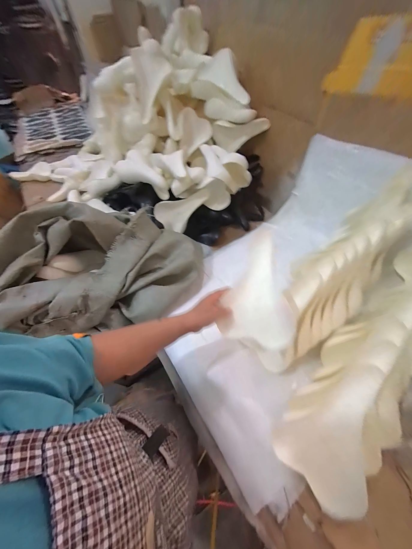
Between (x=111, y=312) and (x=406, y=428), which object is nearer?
(x=406, y=428)

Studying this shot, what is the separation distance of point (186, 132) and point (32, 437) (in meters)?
1.296

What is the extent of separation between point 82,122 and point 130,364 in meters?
2.134

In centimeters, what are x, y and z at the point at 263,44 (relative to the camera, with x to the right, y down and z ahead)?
(28.5, -114.2, 99.2)

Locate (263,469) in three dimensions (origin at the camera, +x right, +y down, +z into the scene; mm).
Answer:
(122, 412, 422)

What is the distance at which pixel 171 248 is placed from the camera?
66.8cm

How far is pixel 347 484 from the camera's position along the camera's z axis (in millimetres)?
351

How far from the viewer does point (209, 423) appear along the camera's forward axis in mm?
489

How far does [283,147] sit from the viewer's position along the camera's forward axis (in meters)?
1.001

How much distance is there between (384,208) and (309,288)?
1.261 feet

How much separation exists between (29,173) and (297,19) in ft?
5.736

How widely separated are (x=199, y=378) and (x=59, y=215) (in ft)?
2.229

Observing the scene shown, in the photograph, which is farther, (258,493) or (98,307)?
(98,307)

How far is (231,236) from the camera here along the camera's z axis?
3.413 feet

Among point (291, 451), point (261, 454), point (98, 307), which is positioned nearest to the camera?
point (291, 451)

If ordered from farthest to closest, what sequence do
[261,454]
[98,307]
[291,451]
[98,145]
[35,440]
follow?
[98,145] > [98,307] > [261,454] > [291,451] > [35,440]

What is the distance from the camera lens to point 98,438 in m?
0.204

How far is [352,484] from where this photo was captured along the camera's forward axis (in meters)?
0.348

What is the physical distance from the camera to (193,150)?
1.015 m

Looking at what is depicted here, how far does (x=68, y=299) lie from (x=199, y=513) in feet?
3.488

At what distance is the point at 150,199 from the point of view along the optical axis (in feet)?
3.289

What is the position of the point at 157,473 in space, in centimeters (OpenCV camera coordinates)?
(-7.9, 32.3, 32.5)

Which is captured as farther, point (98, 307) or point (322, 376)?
point (98, 307)
